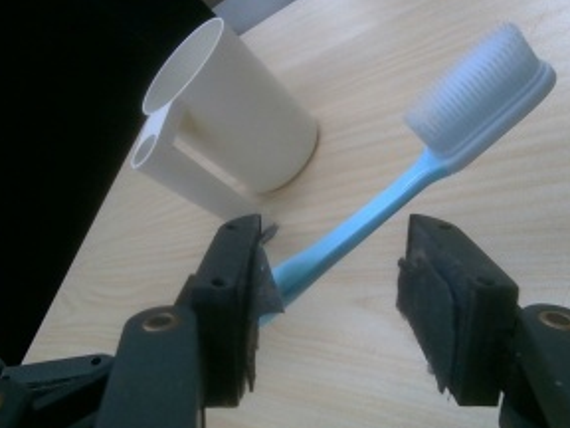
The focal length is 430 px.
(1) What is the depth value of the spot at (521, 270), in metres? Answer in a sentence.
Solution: The camera's distance to the spot at (521, 270) comes out to 0.162 meters.
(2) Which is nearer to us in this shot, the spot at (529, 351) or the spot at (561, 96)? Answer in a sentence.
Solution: Comparing the spot at (529, 351) with the spot at (561, 96), the nearer to the camera is the spot at (529, 351).
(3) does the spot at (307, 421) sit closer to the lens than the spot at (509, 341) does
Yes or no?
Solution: no
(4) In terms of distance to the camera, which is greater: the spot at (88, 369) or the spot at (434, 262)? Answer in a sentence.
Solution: Of the spot at (88, 369) and the spot at (434, 262), the more remote from the camera is the spot at (88, 369).
